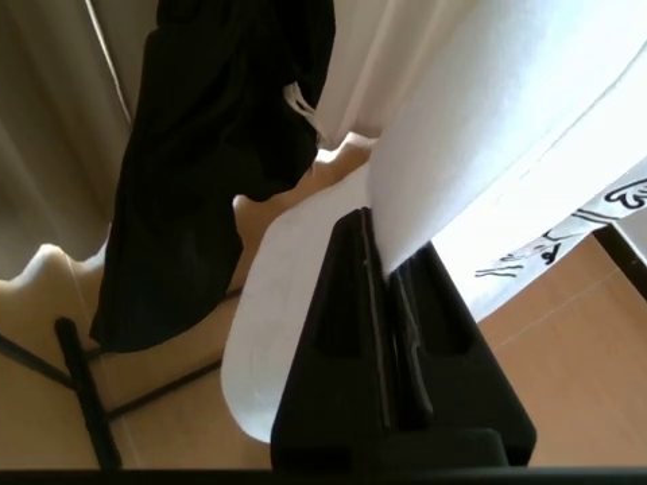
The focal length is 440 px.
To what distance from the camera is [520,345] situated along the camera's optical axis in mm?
1313

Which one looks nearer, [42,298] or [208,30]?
[208,30]

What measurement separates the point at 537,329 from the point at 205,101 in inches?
53.16

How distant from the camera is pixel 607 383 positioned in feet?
4.201

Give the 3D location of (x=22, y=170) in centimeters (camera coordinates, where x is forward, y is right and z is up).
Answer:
(89.3, -60.0, 14.4)

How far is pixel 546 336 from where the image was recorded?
1338 millimetres

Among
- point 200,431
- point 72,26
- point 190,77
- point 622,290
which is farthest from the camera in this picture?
point 622,290

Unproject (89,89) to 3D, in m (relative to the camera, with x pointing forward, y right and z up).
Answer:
(0.831, -0.435, 0.285)

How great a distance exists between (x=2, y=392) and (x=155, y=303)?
0.902 metres

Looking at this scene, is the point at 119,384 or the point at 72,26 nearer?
the point at 72,26

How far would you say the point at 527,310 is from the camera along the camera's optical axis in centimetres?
137.7

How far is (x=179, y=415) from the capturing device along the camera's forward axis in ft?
3.563

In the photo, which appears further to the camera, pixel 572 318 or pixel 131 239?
pixel 572 318

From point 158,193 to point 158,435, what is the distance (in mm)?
967

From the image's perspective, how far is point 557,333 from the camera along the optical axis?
1.347m

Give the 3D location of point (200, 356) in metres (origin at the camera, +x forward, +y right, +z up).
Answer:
(1.164, -0.325, -0.298)

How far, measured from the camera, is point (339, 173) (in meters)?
1.436

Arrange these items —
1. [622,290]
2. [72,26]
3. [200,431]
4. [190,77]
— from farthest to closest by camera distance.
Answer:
[622,290] > [200,431] > [72,26] > [190,77]

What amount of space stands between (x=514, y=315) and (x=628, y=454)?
476mm

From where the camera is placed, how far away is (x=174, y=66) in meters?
0.243

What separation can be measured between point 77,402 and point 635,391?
1.531 meters

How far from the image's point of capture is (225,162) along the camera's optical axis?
1.010ft

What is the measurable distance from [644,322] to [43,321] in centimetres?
176.6
